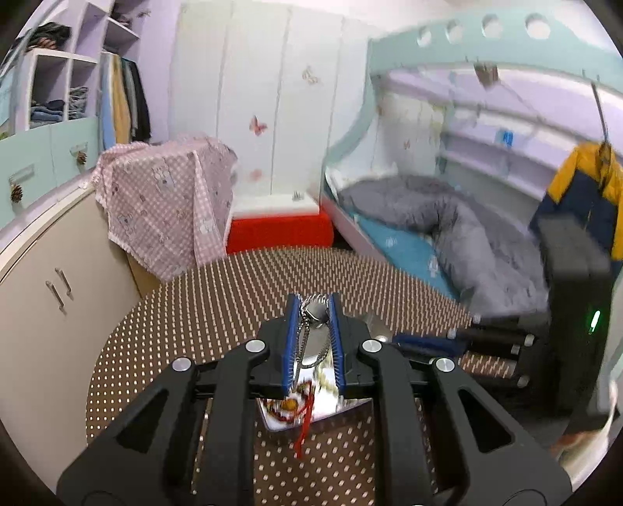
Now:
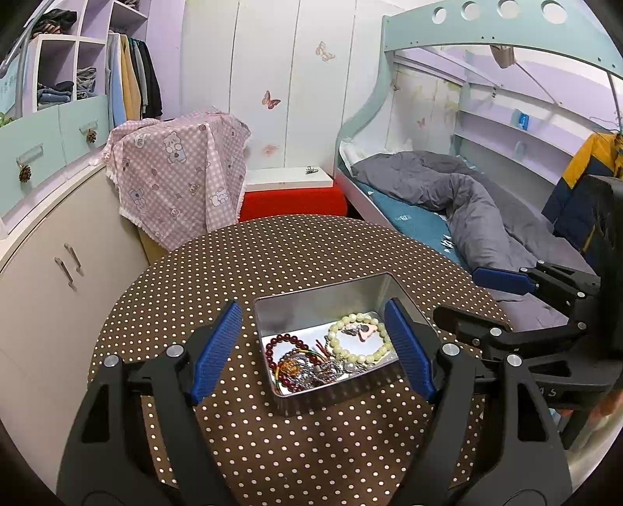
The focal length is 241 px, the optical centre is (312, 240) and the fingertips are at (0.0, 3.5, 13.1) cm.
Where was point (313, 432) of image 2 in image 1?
[303, 459]
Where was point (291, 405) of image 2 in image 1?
[282, 436]
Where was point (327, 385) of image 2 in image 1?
[316, 420]
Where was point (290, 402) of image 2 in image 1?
[281, 434]
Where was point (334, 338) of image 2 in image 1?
[320, 373]
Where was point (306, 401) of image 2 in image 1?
[297, 432]
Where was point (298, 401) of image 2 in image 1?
[289, 432]
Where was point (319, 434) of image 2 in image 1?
[310, 461]
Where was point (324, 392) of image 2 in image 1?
[313, 424]
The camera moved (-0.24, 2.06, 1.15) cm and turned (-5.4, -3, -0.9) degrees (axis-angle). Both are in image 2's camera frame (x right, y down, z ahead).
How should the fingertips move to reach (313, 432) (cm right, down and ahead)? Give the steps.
Match in image 1: (303, 459)
Lens distortion: too large to triangulate
Depth by eye ≈ 15.8 cm
Right of the camera ≈ 0.1 cm
Down from the camera ≈ 16.4 cm
From the fingertips = (right, down, depth) − fingertips = (0.1, 16.4, 15.8) − (0.0, 3.5, 13.1) = (0.1, 12.9, 2.7) cm
Between the fingers? no
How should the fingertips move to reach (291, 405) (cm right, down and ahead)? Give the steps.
Match in image 1: (282, 436)
Lens distortion: too large to triangulate
Depth by eye ≈ 14.5 cm
Right of the camera ≈ -1.6 cm
Down from the camera ≈ 12.0 cm
From the fingertips = (right, down, depth) − fingertips = (-1.6, 12.0, 14.5) − (0.0, 3.5, 13.1) = (-1.6, 8.5, 1.4) cm
Between the fingers? no
